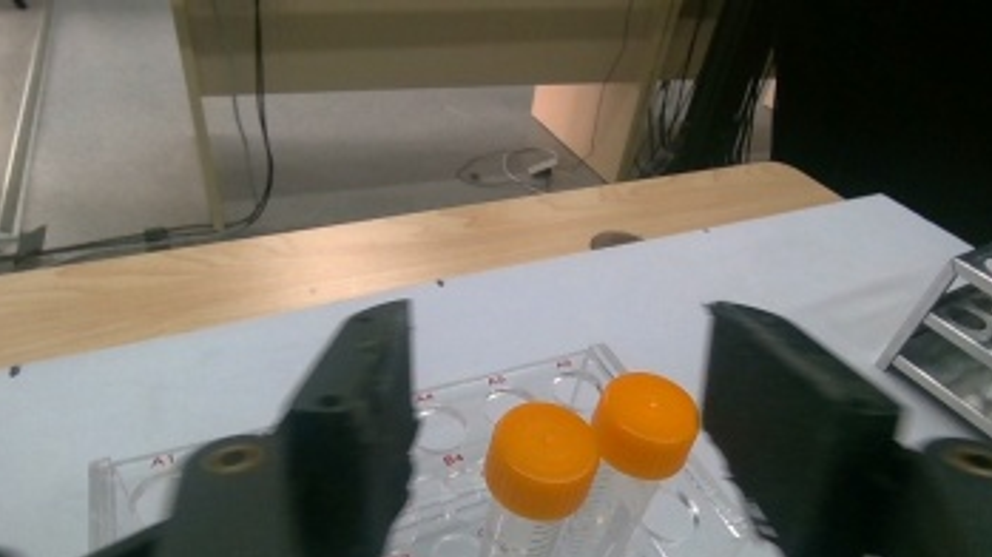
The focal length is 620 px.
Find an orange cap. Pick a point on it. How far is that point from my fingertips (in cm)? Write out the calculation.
Where the fingertips would meet: at (553, 376), depth ≈ 11.2 cm
Orange cap: at (541, 461), depth ≈ 11.1 cm
Ahead = object depth - fingertip depth = 11.1 - 11.2 = -0.1 cm
Right of the fingertips ≈ -0.2 cm
Down from the fingertips ≈ 1.5 cm
Straight-line distance = √(ahead² + right² + down²) = √((-0.1)² + (-0.2)² + 1.5²) = 1.5 cm
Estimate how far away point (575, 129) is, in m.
2.027
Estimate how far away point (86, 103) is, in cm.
193.8
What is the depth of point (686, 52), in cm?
164.0
